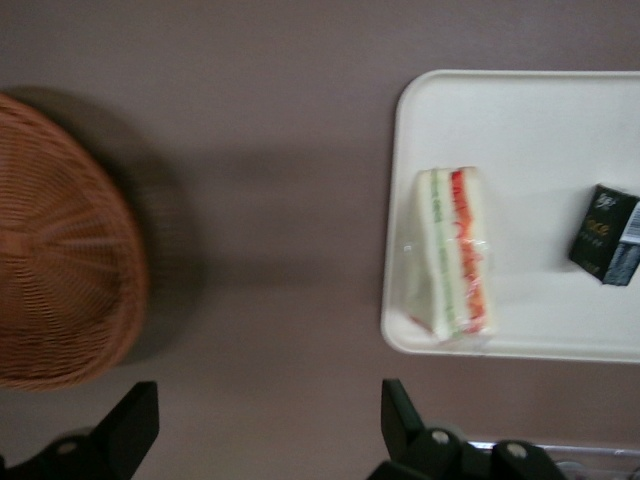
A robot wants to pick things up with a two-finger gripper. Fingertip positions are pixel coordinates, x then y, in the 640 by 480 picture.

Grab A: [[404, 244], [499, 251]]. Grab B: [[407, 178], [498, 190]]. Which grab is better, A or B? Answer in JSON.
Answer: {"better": "A", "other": "slips"}

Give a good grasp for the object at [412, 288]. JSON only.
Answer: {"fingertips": [[402, 287], [505, 273]]}

